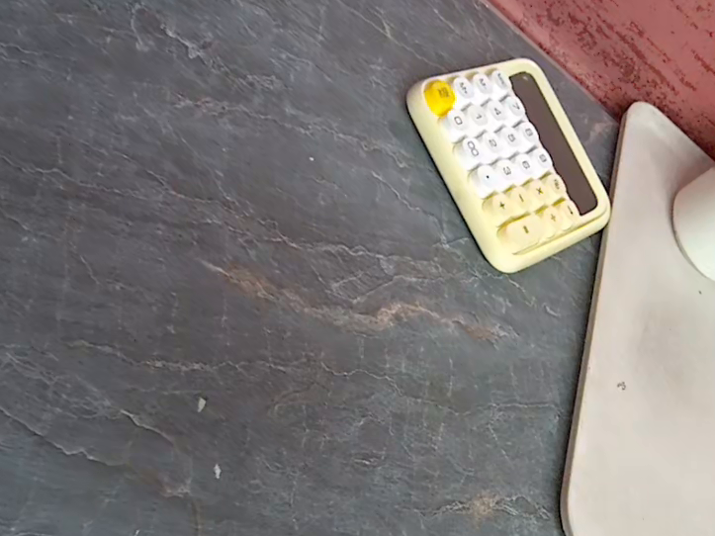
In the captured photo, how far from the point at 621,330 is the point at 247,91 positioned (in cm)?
28.3

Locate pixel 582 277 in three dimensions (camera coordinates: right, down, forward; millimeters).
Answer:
(162, 7, 464)

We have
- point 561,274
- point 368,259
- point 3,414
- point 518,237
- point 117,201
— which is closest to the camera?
point 3,414

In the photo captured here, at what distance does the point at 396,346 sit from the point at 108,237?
0.488ft

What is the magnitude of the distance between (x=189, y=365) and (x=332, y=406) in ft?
0.23

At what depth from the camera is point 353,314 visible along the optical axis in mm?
367

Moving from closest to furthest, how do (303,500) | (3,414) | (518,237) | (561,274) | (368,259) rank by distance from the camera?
(3,414)
(303,500)
(368,259)
(518,237)
(561,274)

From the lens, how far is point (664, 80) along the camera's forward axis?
1.829 feet

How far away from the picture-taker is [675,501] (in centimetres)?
41.3

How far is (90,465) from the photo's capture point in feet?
0.93

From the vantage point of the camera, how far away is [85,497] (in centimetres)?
27.6

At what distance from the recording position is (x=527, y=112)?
472mm

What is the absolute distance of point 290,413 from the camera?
328 mm

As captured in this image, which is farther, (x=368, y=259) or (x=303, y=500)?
(x=368, y=259)

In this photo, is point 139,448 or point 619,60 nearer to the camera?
point 139,448

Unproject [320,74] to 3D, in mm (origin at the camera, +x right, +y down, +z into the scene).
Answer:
(-18, -104, 429)

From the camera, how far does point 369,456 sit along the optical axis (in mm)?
336

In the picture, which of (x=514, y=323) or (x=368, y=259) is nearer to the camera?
(x=368, y=259)

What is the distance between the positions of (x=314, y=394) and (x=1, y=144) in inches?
6.63

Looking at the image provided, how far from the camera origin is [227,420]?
1.029ft

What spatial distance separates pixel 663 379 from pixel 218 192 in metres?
0.32

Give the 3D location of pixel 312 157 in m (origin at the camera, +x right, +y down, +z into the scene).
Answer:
(-0.022, -0.055, 0.400)

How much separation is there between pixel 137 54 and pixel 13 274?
12.9 cm
